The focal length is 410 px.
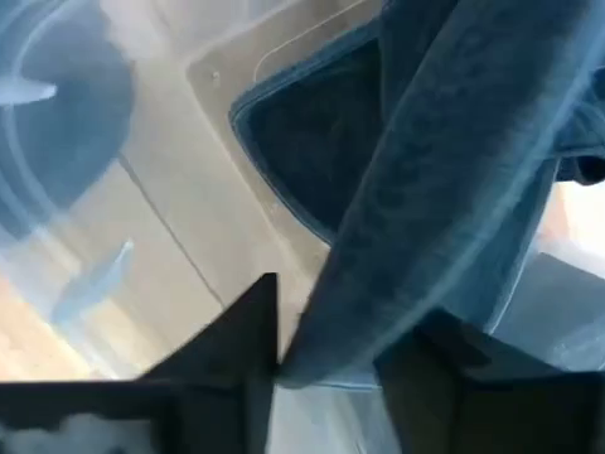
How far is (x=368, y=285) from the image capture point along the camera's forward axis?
77mm

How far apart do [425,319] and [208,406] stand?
4.8cm

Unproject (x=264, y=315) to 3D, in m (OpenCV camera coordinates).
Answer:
(-0.008, 0.017, 0.080)

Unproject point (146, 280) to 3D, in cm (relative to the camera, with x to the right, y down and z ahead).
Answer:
(-9.0, 3.1, 23.5)

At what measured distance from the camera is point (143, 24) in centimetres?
18.4

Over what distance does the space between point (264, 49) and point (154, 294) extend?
0.489ft

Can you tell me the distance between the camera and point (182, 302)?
245 mm

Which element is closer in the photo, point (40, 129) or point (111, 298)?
point (40, 129)

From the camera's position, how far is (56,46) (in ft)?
0.594

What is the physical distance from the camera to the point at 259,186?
0.224 m

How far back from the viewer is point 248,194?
0.225 metres

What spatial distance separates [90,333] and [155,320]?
4.0cm

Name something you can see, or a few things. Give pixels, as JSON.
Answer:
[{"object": "dark blue fabric hat", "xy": [441, 164]}]

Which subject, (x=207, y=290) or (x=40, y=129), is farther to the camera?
(x=207, y=290)

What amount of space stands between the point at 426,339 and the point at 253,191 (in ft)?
0.540

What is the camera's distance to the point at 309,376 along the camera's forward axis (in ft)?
0.274

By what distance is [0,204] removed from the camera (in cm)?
20.4

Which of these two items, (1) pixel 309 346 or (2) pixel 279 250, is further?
(2) pixel 279 250
